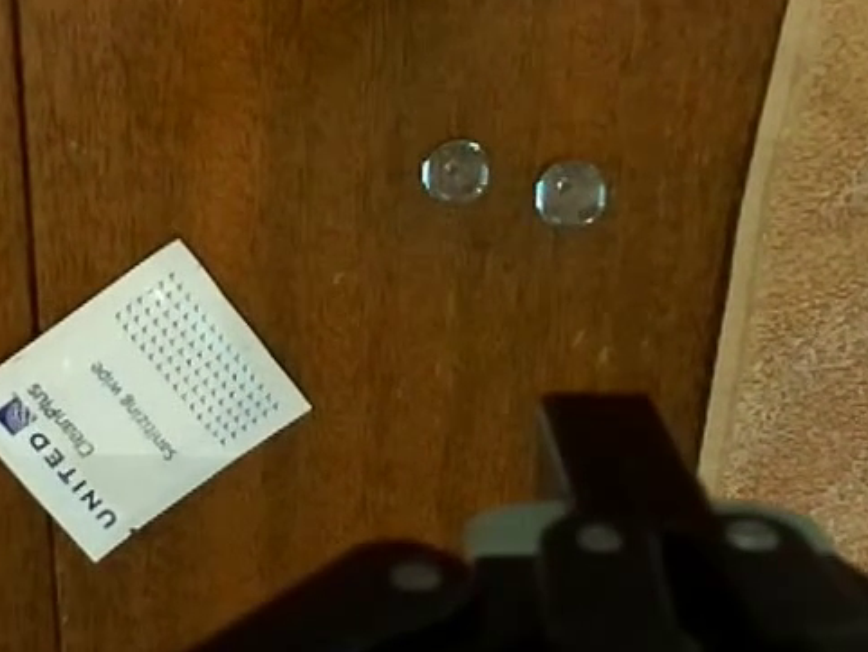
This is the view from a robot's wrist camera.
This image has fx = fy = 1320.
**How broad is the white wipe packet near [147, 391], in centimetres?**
Just about 8 centimetres.

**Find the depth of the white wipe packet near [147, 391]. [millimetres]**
Somewhere near 375 millimetres.

